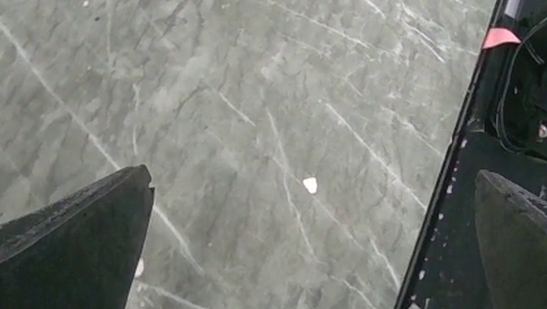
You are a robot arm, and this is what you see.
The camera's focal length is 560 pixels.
What's the camera's distance to pixel [457, 4]?
0.429 m
How far is pixel [521, 44] from me, looking through this camera?
0.390 m
Camera distance of pixel [485, 230]?
0.134 m
I want to know how far pixel [89, 235] is from the camera.
0.118 m
Please report the distance between the lens and pixel [0, 0].
0.351 m
what is distance between pixel [521, 44] and pixel [0, 0]
0.348 m
